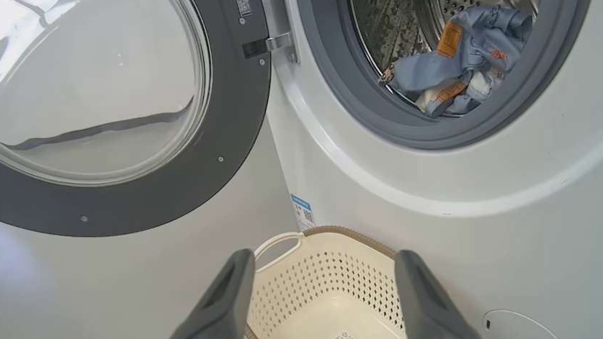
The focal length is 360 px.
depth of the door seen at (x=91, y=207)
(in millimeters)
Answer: roughly 465 millimeters
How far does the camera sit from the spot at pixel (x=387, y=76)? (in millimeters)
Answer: roughly 486 millimeters
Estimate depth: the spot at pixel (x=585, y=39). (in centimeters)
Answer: roughly 23.8 centimeters
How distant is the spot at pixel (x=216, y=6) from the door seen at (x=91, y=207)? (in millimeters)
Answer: roughly 304 millimeters
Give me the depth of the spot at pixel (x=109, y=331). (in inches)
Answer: roughly 25.5 inches
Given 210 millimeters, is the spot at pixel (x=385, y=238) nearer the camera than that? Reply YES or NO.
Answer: NO
